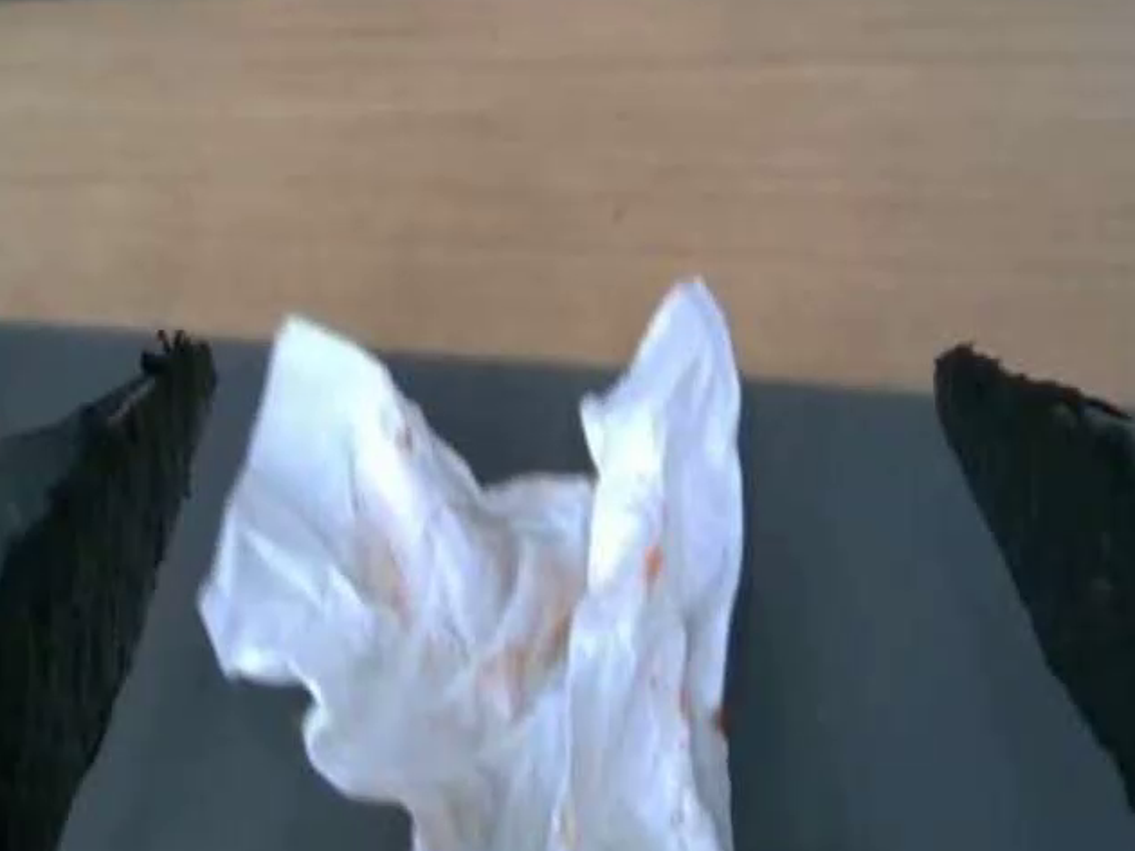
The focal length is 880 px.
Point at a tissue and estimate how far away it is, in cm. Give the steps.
Location: (501, 644)
Edges: (202, 618), (732, 613)
Span in pixels = sqrt((732 - 202)^2 + (618 - 613)^2) = 530 px
Actual span: about 9.8 cm
Distance from the camera = focal length * actual span / span in pixels = 880 * 9.8 / 530 = 16.3 cm
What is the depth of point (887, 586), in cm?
18.5
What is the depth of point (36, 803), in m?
0.084
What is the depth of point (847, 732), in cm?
16.9
